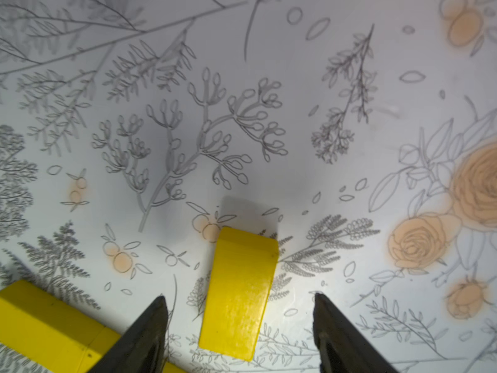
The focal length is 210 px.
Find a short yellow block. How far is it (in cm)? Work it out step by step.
Pixel: (242, 258)
Opposite edges: (221, 354), (252, 233)
Span in pixels = √((252 - 221)² + (354 - 233)²) = 125 px
Actual span ≈ 6.3 cm
Distance = focal length · actual span / span in pixels = 210 · 6.3 / 125 = 10.6 cm
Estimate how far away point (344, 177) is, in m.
0.104
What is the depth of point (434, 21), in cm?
8.8
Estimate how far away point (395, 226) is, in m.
0.106
